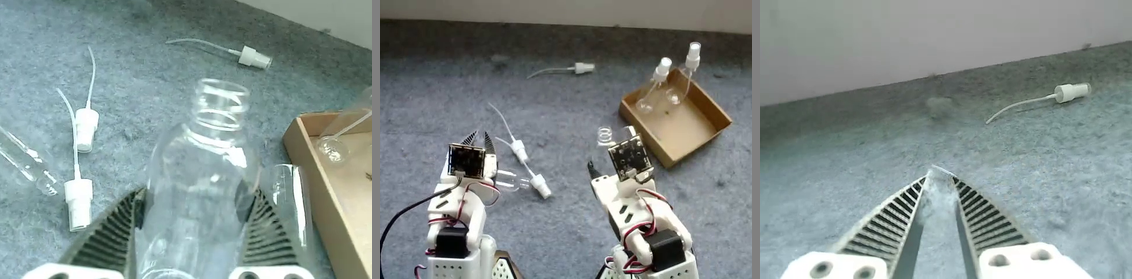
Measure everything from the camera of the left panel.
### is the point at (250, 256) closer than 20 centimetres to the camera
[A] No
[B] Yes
B

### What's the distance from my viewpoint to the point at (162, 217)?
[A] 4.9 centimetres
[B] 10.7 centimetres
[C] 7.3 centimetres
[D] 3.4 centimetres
B

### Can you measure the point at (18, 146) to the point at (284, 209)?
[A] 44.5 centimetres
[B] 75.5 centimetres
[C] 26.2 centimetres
C

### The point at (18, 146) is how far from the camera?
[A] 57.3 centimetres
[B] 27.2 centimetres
B

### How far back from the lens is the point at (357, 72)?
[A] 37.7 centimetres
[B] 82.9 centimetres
A

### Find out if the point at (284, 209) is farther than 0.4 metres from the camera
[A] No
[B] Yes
A

